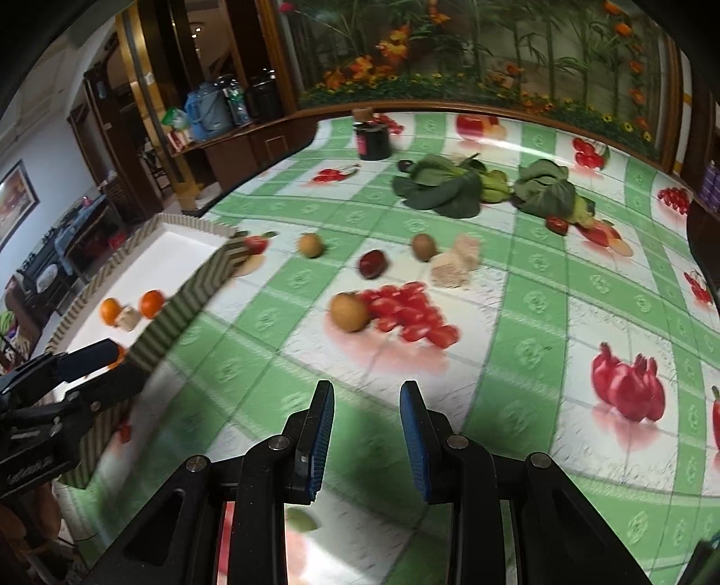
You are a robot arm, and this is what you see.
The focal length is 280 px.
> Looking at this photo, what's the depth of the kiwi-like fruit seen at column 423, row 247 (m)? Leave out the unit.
0.220
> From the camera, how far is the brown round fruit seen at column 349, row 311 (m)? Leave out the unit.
0.184
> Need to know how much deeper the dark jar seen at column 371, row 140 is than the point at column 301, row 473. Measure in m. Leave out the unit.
0.305
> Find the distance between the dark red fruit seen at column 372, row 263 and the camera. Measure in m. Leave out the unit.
0.216
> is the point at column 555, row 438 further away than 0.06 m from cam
yes
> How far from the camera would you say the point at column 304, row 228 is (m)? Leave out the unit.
0.295
